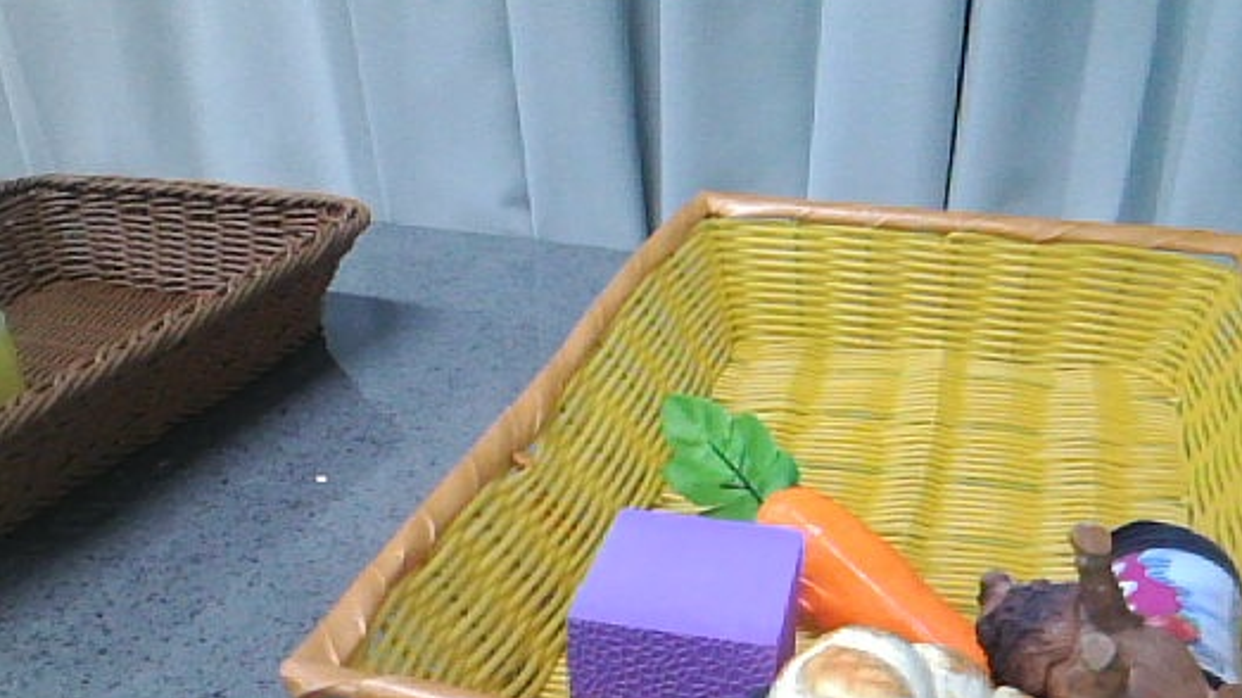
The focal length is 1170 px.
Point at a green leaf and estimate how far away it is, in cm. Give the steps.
Location: (727, 466)
Endpoints: (671, 397), (758, 504)
Apparent size = sqrt((758 - 671)^2 + (504 - 397)^2) = 138 px
Real size ≈ 5.4 cm
Depth = focal length * real size / apparent size = 1170 * 5.4 / 138 = 45.8 cm
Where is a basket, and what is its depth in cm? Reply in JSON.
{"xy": [991, 383], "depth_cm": 58.7}
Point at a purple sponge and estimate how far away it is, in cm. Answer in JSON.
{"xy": [680, 623], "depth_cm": 32.0}
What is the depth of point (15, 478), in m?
0.451
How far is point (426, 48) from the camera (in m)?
0.763
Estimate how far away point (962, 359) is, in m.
0.604
